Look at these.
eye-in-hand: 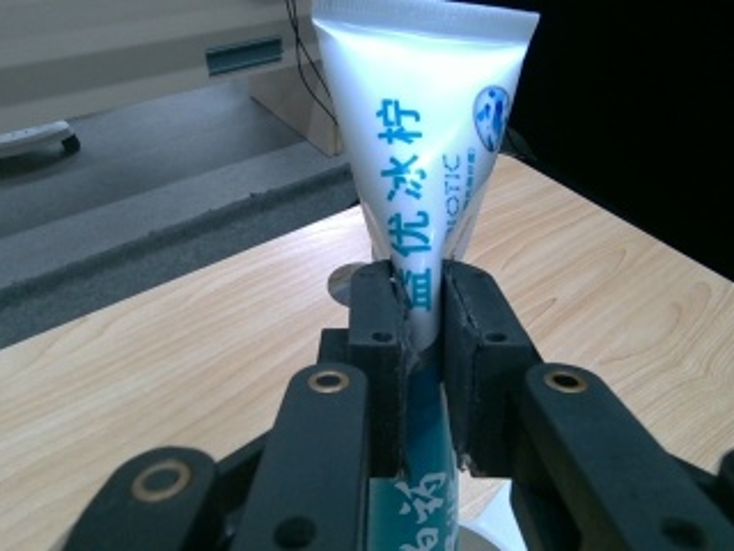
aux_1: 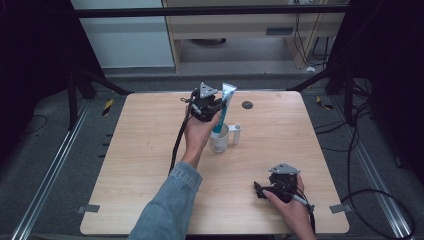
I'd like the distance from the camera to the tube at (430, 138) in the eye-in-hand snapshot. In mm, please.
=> Somewhere near 94 mm.
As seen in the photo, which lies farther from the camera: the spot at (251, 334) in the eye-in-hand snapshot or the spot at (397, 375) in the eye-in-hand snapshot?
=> I'd go with the spot at (251, 334) in the eye-in-hand snapshot.
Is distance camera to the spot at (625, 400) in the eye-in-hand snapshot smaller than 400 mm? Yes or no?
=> Yes
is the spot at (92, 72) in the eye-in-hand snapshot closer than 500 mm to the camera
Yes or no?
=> No
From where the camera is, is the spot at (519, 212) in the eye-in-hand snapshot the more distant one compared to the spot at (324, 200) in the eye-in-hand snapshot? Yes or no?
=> No
